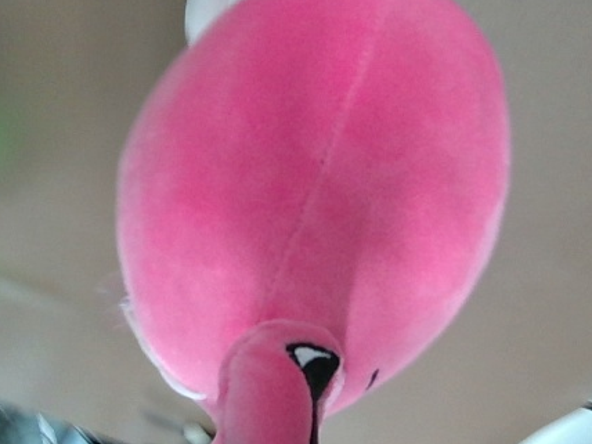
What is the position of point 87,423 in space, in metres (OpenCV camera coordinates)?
(-0.509, 0.495, 1.291)

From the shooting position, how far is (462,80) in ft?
0.637

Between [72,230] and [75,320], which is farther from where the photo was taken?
[75,320]

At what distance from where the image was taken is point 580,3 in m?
0.409

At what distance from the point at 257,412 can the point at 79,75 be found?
1.781 ft

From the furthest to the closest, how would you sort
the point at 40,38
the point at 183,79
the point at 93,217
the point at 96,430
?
the point at 96,430 > the point at 93,217 > the point at 40,38 > the point at 183,79

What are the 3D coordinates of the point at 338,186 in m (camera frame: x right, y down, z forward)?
(0.014, -0.012, 0.179)

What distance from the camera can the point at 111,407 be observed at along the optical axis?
1186mm

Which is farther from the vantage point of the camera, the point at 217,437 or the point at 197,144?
the point at 197,144

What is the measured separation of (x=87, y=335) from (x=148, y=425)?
34.4cm

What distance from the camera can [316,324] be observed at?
16.1 centimetres

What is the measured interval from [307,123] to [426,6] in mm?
68

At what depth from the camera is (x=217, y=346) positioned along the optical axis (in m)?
0.162

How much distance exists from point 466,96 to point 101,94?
487mm

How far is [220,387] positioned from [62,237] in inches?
28.37

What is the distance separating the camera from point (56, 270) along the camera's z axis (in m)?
0.852

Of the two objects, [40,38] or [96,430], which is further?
[96,430]

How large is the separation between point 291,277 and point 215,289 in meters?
0.024

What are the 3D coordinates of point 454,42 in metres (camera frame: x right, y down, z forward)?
(0.058, -0.066, 0.199)

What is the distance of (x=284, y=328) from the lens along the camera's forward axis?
0.512 feet

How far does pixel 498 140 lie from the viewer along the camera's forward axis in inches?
7.67

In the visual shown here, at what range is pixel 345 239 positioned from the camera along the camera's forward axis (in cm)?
17.3

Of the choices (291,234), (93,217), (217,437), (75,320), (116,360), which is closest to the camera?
(217,437)
